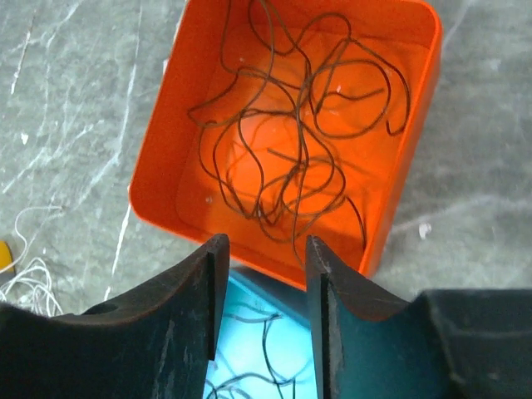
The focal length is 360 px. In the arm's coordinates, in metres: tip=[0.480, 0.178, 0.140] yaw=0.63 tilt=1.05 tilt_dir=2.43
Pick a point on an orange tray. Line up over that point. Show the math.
Orange tray: pixel (177, 201)
Where the gripper would land: (337, 244)
Gap right in the picture: about -0.143 m
Gap up in the picture: about 0.038 m
Picture right, in the arm's axes = (cos(yaw), sin(yaw)) = (cos(0.63), sin(0.63)) = (0.808, 0.589)
Picture up, in the arm's axes = (-sin(yaw), cos(yaw)) = (-0.589, 0.808)
Move = gap right * picture right + gap up * picture up = -0.143 * (0.808, 0.589) + 0.038 * (-0.589, 0.808) = (-0.138, -0.054) m
Goal = tip + move = (0.480, 0.178) + (-0.138, -0.054) = (0.342, 0.124) m
Distance to move = sqrt((-0.138)^2 + (-0.054)^2) = 0.148 m
Lined up already (within 0.02 m)? 0.148 >= 0.02, so no
